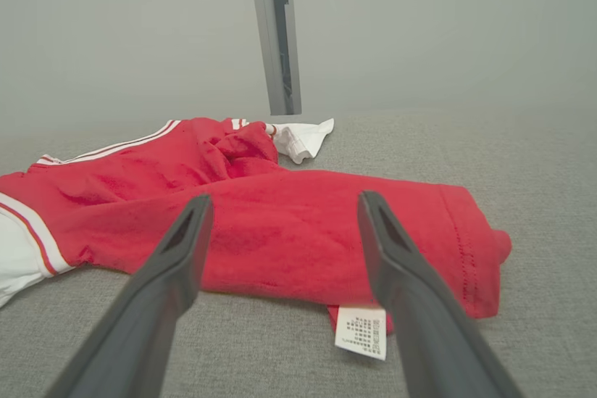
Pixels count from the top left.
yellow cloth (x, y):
yellow cloth not visible
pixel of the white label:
<362, 332>
